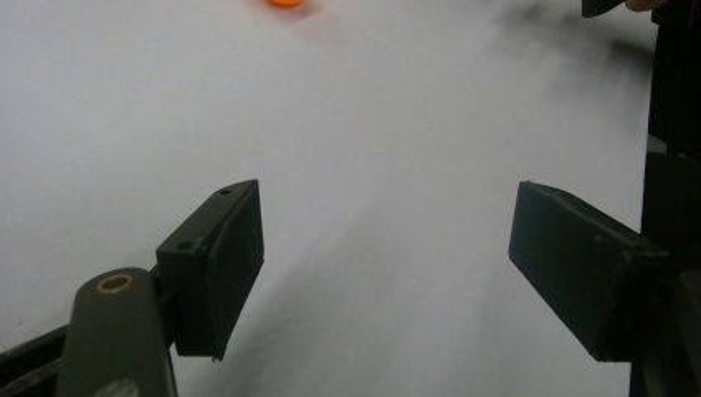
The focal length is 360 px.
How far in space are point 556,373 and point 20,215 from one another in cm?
20.5

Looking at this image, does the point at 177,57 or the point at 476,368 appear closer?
the point at 476,368

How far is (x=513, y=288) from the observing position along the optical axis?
15.3 centimetres

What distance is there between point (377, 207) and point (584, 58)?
0.251 metres

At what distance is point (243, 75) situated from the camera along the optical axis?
193mm

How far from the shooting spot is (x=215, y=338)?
0.225 feet

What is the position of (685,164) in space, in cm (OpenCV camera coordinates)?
(21.3, -2.2, 22.7)

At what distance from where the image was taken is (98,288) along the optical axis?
6.3cm

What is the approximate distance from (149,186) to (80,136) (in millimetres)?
40

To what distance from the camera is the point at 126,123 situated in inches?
6.26

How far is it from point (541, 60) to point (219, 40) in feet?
0.766

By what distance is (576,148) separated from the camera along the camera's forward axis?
0.719 ft

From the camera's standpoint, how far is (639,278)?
0.217ft

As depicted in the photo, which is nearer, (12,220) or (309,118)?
(12,220)

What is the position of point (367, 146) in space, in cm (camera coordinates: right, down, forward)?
(0.9, -2.7, 18.2)

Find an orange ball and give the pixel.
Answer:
(285, 2)

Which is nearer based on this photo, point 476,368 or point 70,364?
point 70,364

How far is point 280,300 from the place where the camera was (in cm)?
12.9
